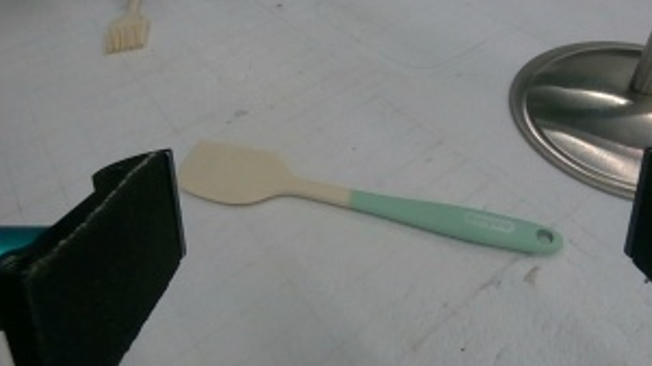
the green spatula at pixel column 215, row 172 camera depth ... 0.27 m
